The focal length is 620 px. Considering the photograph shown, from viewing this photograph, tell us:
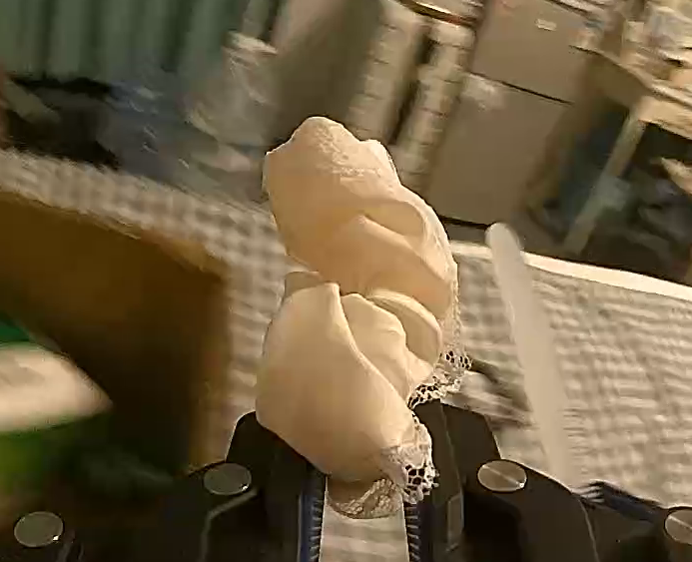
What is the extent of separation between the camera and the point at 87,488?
28.2 cm

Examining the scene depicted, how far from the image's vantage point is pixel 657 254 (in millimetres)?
1743

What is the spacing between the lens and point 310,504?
8.0 centimetres

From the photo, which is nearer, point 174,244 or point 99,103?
point 174,244

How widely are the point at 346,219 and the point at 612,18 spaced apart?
7.553 ft

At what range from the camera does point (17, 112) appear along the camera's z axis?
161.3cm

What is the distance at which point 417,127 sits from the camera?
1770 mm

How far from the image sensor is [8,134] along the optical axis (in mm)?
1520

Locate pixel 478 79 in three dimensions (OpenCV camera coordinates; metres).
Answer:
(0.393, -0.588, 1.709)

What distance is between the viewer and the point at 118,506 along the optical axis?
285mm

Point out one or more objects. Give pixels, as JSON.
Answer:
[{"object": "cream lace scrunchie", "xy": [355, 309]}]

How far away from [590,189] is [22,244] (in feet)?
6.729

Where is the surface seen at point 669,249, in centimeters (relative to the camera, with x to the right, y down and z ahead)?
(98.5, -7.4, 169.0)

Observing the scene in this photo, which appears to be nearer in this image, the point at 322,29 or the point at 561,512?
the point at 561,512

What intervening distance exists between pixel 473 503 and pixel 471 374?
41.8 cm

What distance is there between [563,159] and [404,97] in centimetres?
77.6

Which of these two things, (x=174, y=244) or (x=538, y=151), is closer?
(x=174, y=244)

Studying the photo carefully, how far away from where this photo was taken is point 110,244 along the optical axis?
268mm
